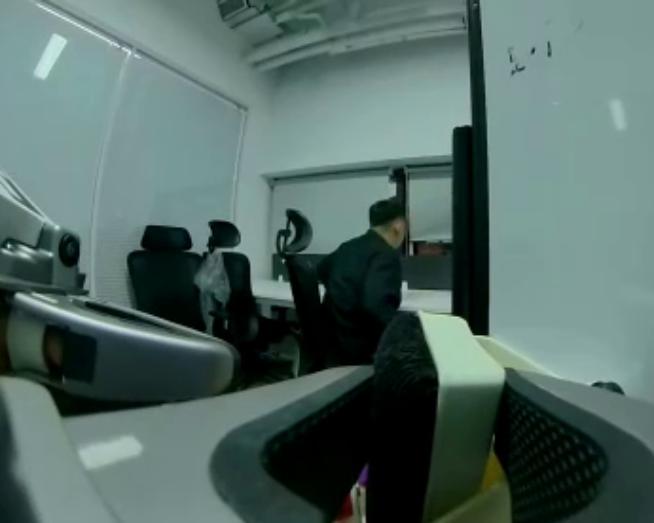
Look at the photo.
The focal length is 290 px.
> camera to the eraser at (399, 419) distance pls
0.08 m
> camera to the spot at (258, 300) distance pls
2.15 m
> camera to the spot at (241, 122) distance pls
2.68 m
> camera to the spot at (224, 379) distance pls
0.13 m
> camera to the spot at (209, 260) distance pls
2.07 m
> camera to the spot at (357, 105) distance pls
2.32 m
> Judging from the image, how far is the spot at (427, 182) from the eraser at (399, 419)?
2.36 m
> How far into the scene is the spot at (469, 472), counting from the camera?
0.08 m
